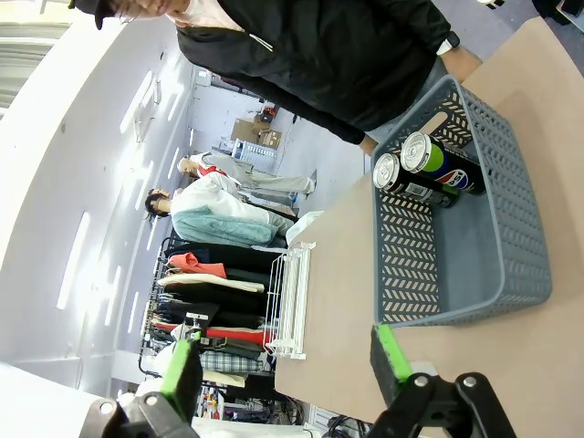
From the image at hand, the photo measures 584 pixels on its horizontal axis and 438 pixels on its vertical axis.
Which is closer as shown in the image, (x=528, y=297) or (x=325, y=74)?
(x=528, y=297)

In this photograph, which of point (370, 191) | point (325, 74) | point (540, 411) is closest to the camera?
point (540, 411)

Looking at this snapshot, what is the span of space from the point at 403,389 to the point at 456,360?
16.47 inches

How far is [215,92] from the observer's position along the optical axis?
513.4cm

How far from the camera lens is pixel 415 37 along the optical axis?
62.1 centimetres

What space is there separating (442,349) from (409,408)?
17.69 inches

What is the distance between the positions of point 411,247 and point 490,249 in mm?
132

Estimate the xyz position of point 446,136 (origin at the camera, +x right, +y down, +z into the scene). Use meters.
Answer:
(0.257, -0.148, 0.497)

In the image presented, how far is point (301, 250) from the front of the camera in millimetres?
1220

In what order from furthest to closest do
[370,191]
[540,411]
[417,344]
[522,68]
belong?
[370,191]
[417,344]
[522,68]
[540,411]

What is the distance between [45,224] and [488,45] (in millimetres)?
3287

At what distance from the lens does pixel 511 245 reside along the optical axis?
0.285 metres

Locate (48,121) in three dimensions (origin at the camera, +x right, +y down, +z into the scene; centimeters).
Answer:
(-184.9, -78.6, 193.4)

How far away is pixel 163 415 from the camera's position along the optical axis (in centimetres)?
7.9

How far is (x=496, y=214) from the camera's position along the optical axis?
0.944 ft

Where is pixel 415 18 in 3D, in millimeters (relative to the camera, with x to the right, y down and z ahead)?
(260, -437, 569)

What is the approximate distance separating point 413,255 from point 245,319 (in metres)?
1.493

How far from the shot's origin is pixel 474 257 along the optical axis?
0.444 meters

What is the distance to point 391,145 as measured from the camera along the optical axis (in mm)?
532

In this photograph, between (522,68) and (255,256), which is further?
(255,256)

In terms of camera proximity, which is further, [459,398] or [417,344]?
[417,344]

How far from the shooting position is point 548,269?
310 millimetres

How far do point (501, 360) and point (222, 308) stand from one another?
165.3 cm
